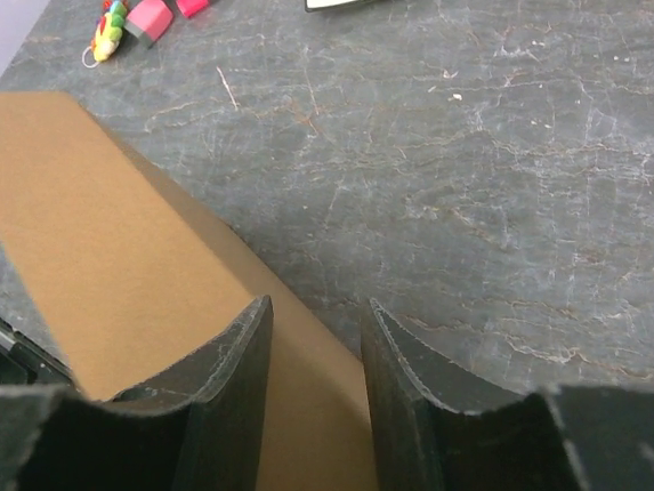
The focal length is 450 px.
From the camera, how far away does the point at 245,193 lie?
404 mm

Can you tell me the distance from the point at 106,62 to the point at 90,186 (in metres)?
0.43

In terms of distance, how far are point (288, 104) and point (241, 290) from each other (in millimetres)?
300

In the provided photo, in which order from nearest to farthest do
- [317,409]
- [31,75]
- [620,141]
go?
[317,409] → [620,141] → [31,75]

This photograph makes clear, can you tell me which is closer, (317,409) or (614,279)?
(317,409)

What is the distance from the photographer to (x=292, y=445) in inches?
4.98

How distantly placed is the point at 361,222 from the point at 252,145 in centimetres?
13.7

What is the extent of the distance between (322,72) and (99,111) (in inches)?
10.69

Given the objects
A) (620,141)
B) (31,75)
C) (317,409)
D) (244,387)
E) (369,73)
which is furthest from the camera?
(31,75)

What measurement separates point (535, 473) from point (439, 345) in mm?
284

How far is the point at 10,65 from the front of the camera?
23.48 inches

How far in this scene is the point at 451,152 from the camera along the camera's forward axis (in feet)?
1.16

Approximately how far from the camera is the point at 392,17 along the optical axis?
16.37 inches

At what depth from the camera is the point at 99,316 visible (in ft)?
0.47

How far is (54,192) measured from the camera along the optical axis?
17.9 cm

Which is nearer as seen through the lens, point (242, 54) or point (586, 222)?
point (586, 222)

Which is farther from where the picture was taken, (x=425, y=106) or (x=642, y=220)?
(x=425, y=106)

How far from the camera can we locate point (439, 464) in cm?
5.6

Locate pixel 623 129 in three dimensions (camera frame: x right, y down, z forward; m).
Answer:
(0.212, -0.083, 0.318)

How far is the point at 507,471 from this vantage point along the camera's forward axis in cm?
4.3

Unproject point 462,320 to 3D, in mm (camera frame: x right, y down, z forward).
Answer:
(94, 52, 311)

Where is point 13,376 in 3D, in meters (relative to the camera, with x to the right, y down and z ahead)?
(-0.295, 0.123, 0.412)

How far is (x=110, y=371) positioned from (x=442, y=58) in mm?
360
